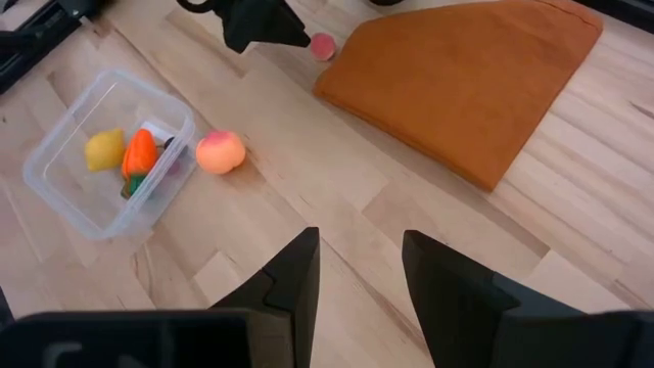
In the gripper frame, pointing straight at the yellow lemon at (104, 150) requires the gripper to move down.
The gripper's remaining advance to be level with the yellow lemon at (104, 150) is 29.8 cm.
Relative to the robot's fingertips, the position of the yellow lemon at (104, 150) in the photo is higher.
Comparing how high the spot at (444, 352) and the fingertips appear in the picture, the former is lower.
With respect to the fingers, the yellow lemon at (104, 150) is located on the left.
